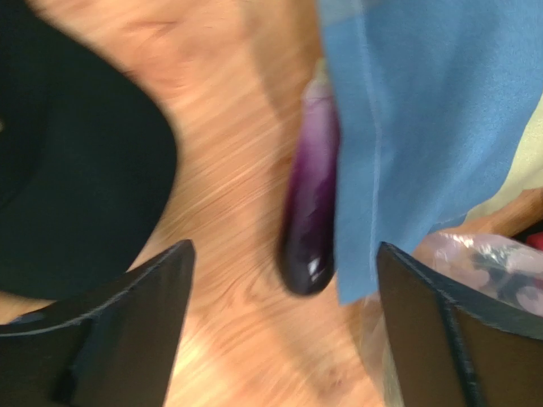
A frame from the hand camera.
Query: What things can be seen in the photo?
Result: A purple eggplant, blue and pale yellow cloth, a black item that looks like a cap, a clear plastic bag, and gripper fingers over a wooden surface.
Query: How far from the spot @ 430,110 is the point at 528,227? Roughly is fine.
Result: 21cm
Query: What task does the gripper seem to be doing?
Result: Perhaps reaching to pick something up
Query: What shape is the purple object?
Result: Long and rounded
